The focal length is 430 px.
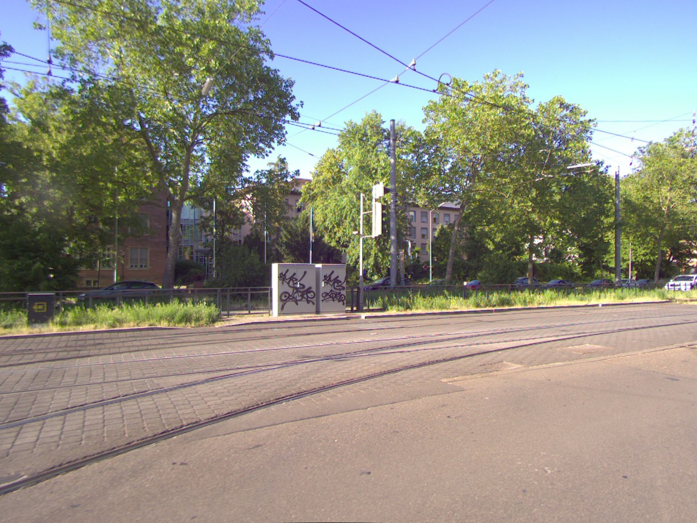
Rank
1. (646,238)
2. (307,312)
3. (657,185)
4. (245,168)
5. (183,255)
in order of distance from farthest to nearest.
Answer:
(183,255)
(657,185)
(646,238)
(245,168)
(307,312)

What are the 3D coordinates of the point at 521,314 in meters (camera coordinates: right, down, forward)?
(5.91, 1.73, 14.87)

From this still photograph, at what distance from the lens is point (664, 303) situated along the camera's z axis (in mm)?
19473

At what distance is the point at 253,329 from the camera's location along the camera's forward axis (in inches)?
426

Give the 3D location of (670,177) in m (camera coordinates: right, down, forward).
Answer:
(37.24, -9.37, 51.12)

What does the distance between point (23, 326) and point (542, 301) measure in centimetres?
1839

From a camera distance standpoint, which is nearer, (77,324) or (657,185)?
(77,324)

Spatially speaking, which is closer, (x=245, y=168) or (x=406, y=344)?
(x=406, y=344)

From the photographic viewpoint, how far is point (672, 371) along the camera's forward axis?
21.9ft

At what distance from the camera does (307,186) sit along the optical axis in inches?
2817

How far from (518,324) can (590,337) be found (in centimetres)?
252

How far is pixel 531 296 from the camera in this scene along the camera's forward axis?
20.2m

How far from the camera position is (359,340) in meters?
9.10

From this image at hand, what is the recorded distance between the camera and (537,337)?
966 cm

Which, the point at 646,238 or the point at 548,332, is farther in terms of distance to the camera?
the point at 646,238

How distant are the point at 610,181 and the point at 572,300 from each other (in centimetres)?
3954

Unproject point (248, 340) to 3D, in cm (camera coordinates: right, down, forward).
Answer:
(-210, 159, 888)

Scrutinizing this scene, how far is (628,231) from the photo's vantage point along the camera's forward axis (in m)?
53.1

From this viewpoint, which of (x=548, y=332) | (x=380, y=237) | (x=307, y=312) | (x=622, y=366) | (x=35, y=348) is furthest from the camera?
(x=380, y=237)

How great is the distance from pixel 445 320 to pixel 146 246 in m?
50.0

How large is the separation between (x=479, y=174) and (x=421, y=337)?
110 ft

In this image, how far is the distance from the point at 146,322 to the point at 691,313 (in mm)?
17665

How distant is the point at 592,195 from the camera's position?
4324cm
